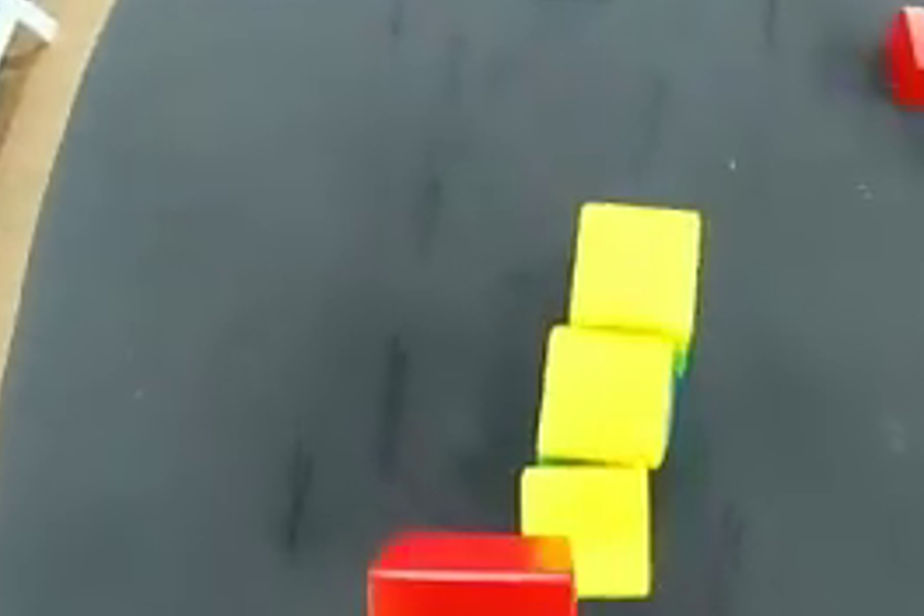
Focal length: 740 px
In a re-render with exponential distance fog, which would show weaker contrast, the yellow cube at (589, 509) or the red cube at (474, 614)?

The yellow cube.

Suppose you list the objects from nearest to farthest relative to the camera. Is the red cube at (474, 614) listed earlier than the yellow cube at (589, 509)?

Yes.

